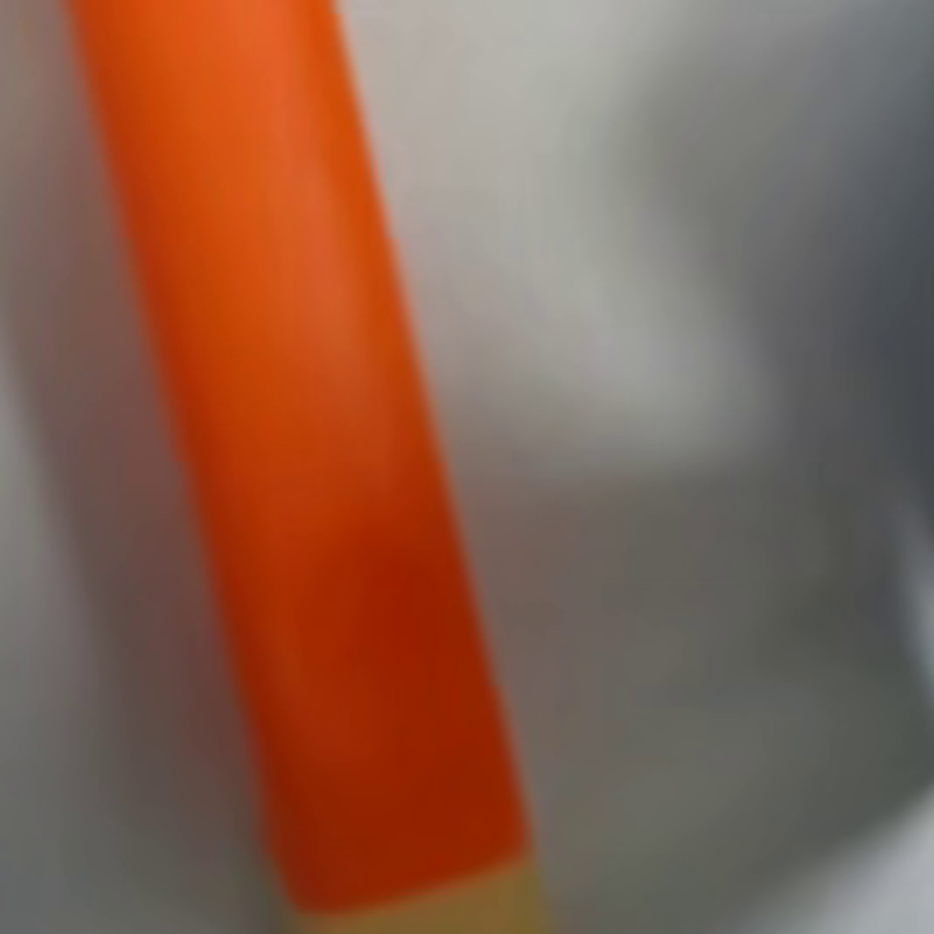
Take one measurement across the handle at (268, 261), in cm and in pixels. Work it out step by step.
Real span ≈ 1.4 cm
Opposite edges: (137, 292), (386, 234)
Apparent span = √((386 - 137)² + (292 - 234)²) = 256 px
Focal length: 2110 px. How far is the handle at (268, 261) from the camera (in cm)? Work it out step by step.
Depth = focal length × real span / apparent span = 2110 × 1.4 / 256 = 11.5 cm
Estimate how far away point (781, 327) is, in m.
0.127
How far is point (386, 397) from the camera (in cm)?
11.4
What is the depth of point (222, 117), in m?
0.111
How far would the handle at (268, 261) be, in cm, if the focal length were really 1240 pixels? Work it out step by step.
Depth = focal length × real span / apparent span = 1240 × 1.4 / 256 = 6.8 cm
